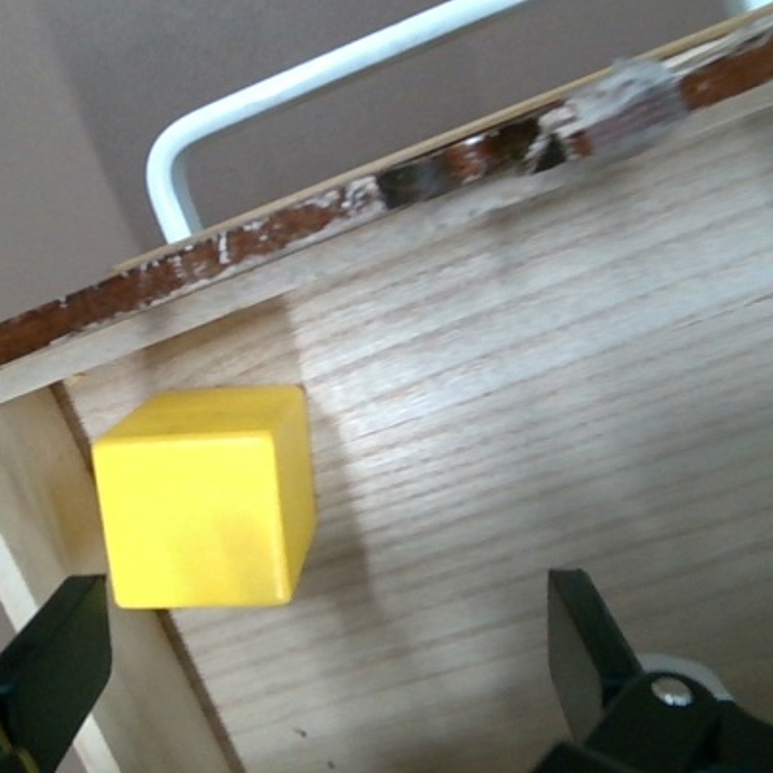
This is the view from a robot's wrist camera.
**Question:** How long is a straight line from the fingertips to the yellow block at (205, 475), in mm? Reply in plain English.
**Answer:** Measured at the fingertips, my distance to the yellow block at (205, 475) is 49 mm.

